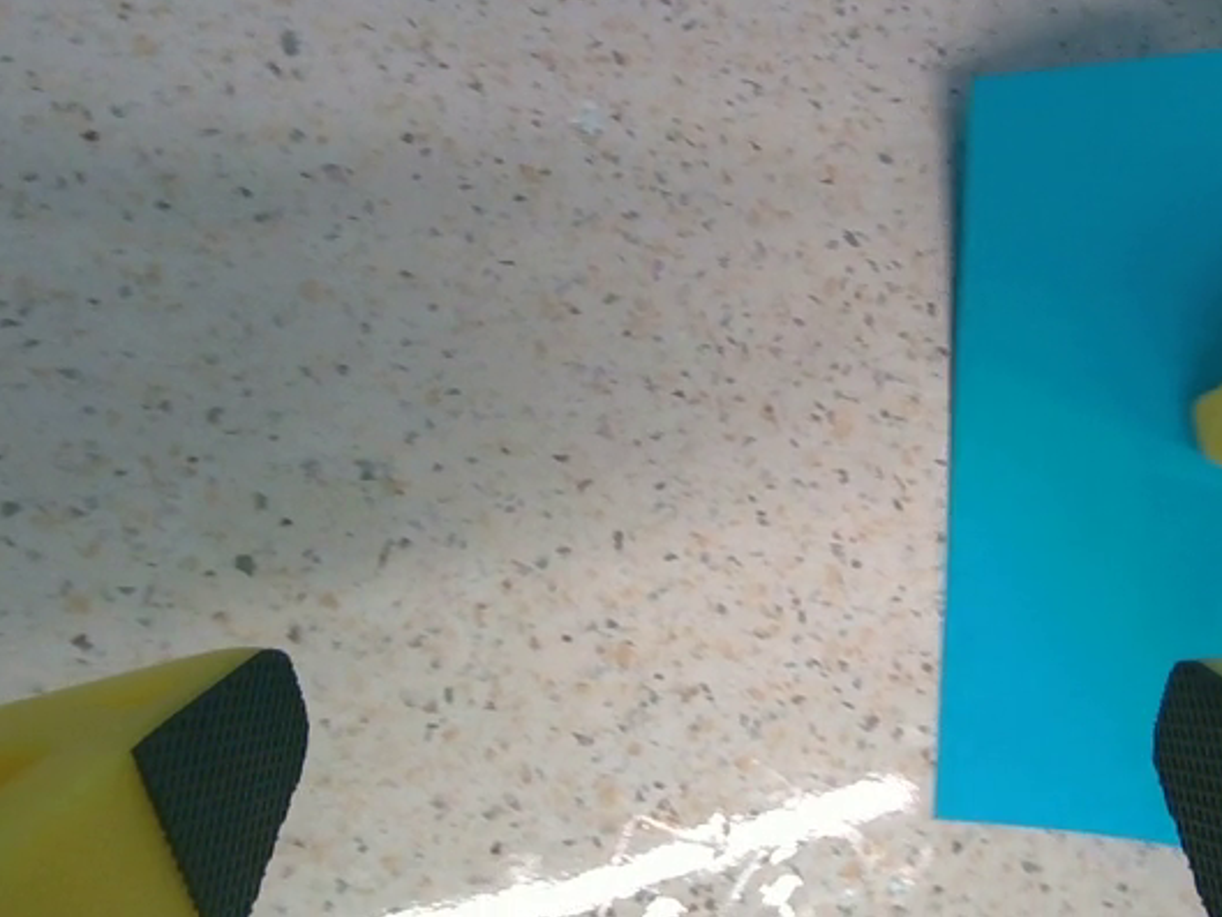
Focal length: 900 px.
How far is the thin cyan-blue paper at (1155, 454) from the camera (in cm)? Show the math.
Real span ≈ 18.8 cm
Edges: (1142, 839), (1169, 58)
Span in pixels = sqrt((1169 - 1142)^2 + (839 - 58)^2) = 781 px
Depth = focal length * real span / span in pixels = 900 * 18.8 / 781 = 21.7 cm
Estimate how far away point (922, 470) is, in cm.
23.2
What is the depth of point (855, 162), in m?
0.237
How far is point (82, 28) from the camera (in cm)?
17.0
